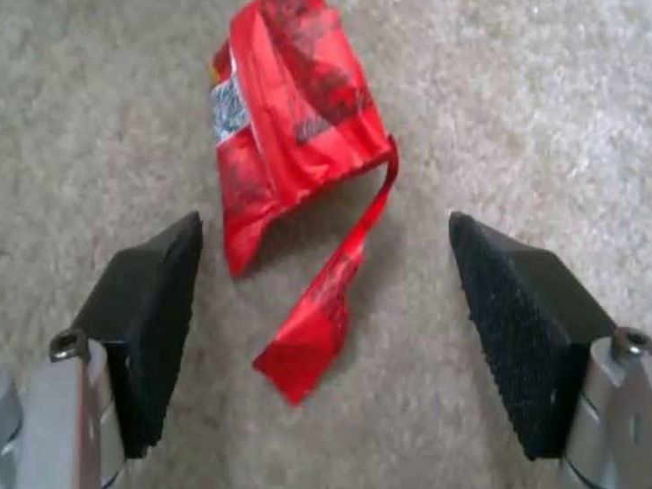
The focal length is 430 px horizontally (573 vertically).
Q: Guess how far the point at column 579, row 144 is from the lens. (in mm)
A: 158 mm.
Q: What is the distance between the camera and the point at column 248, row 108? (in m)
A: Roughly 0.117 m from the viewpoint.
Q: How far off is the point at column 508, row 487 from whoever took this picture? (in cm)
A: It's about 11.7 cm away.
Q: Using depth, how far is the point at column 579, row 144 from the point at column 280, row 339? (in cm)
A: Somewhere around 11.8 cm.
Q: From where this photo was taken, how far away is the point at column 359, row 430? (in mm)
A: 117 mm or so.
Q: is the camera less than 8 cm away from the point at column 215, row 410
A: No.
